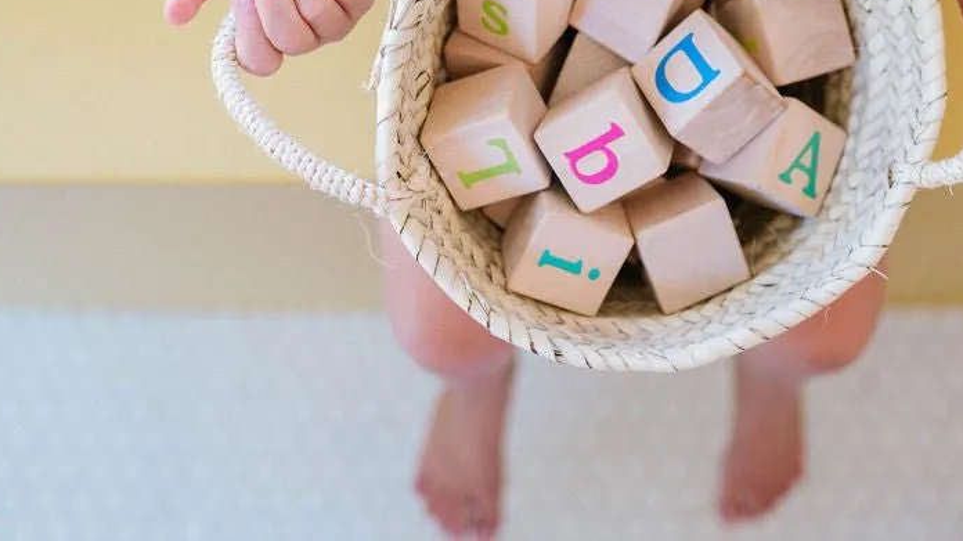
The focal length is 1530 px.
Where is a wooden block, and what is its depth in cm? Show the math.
Pixel: (706, 89)
Opposite edges: (662, 40), (753, 136)
Size in pixels = sqrt((753 - 662)**2 + (136 - 40)**2) = 132 px
True size ~ 5.1 cm
Distance from the camera = focal length * true size / size in pixels = 1530 * 5.1 / 132 = 59.1 cm
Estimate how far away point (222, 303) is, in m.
0.841
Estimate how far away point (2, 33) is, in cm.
72.2
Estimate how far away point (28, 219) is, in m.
0.732
